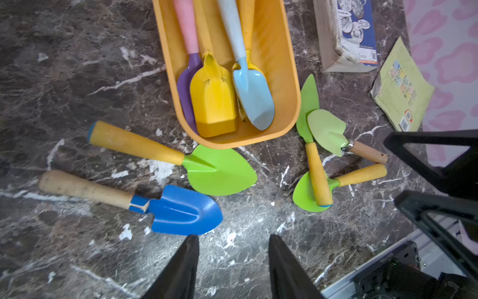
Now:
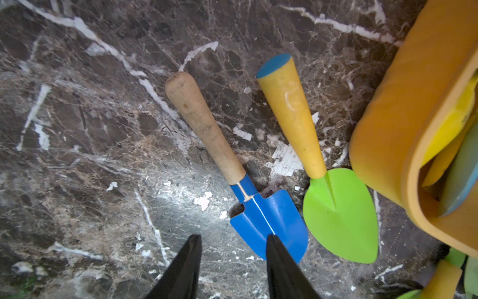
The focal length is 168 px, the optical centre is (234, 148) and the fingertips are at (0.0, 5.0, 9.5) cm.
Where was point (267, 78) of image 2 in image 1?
[92, 140]
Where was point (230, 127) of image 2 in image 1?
[109, 177]
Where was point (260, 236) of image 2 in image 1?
[182, 223]
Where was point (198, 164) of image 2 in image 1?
[104, 214]
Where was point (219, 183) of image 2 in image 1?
[128, 213]
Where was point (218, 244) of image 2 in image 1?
[160, 251]
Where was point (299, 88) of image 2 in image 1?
[116, 131]
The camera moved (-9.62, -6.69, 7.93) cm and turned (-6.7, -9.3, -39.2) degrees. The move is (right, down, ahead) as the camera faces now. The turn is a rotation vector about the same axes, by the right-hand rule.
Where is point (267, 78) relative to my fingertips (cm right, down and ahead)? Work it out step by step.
In image 1: (92, 140)
Lens distortion: small
Corrected for the turn = (92, 140) rotated by (6.7, 9.3, 39.2) degrees = (167, 49)
Disparity in x = 167 − 267 = -100 px
Pixels from centre = 167 − 234 = -67 px
Depth = (focal length × move right − pixels from centre × move ahead) / disparity = (168 × (-9.62) − (-67) × 7.93) / (-100) = (-1616.16 − (-531.31)) / (-100) = -1084.85 / (-100) = 10.8 cm
Right of the camera ≈ 2.2 cm
Down from the camera ≈ -4.3 cm
Offset = (right, down, depth) − fingertips = (2.2, -4.3, 10.8) − (0.0, 5.0, 9.5) = (2.2, -9.3, 1.3) cm
Between the fingers? no
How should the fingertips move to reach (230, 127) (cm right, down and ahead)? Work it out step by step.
In image 1: (109, 177)
Lens distortion: small
Corrected for the turn = (109, 177) rotated by (6.7, 9.3, 39.2) degrees = (159, 87)
Disparity in x = 159 − 230 = -71 px
Pixels from centre = 159 − 234 = -75 px
Depth = (focal length × move right − pixels from centre × move ahead) / disparity = (168 × (-9.62) − (-75) × 7.93) / (-71) = (-1616.16 − (-594.75)) / (-71) = -1021.41 / (-71) = 14.4 cm
Right of the camera = (x − centre x) × depth / focal length = (230 − 234) × 14.4 / 168 = -0.3 cm
Down from the camera = (y − centre y) × depth / focal length = (127 − 148) × 14.4 / 168 = -1.8 cm
Offset = (right, down, depth) − fingertips = (-0.3, -1.8, 14.4) − (0.0, 5.0, 9.5) = (-0.3, -6.8, 4.9) cm
Between the fingers? no
